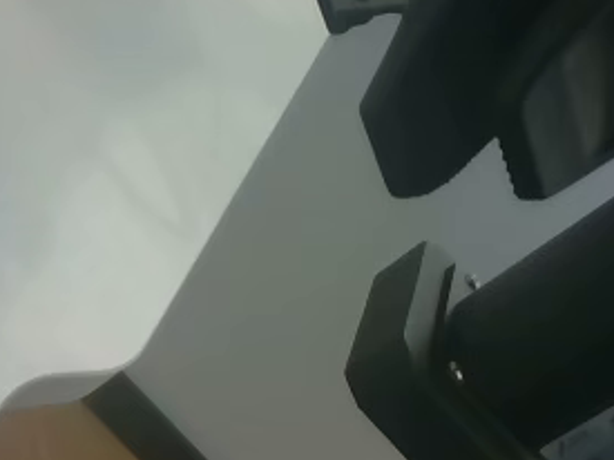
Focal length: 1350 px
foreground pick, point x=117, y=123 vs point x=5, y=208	point x=5, y=208
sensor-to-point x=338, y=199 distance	119 cm
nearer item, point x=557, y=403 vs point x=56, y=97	point x=557, y=403
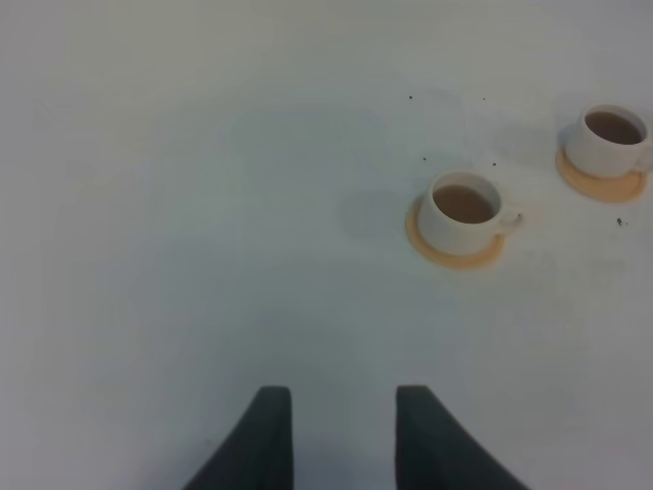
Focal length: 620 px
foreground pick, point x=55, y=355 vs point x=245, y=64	point x=55, y=355
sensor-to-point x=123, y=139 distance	52 cm
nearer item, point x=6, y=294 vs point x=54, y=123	point x=6, y=294
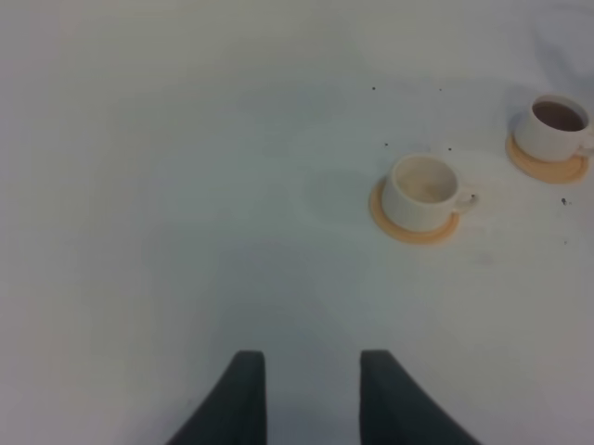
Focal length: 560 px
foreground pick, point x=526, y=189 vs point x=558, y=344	point x=558, y=344
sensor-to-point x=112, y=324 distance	40 cm
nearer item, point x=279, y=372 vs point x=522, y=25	point x=279, y=372
